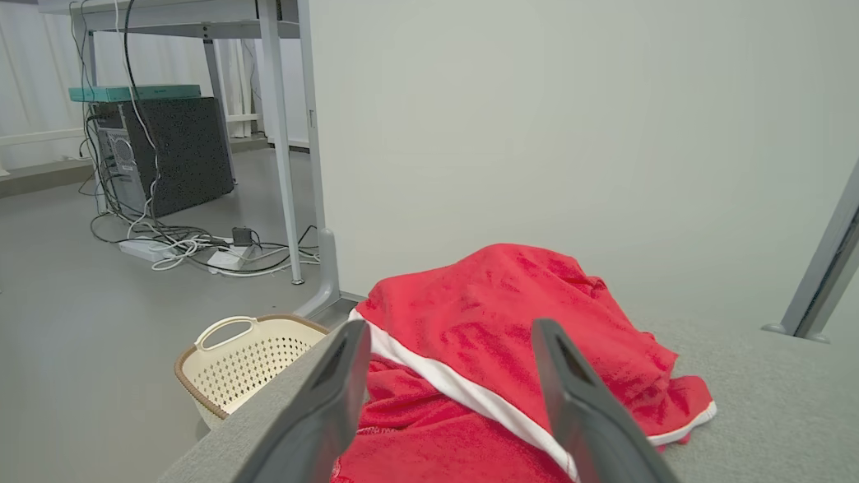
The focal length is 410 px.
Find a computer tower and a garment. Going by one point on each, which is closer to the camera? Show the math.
Computer tower: pixel (184, 125), depth ≈ 148.3 cm
Garment: pixel (455, 450), depth ≈ 21.7 cm
Comparison: 21.7 < 148.3
Answer: garment
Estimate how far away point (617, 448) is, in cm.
6.8
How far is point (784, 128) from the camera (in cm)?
58.4
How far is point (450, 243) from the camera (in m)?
0.87
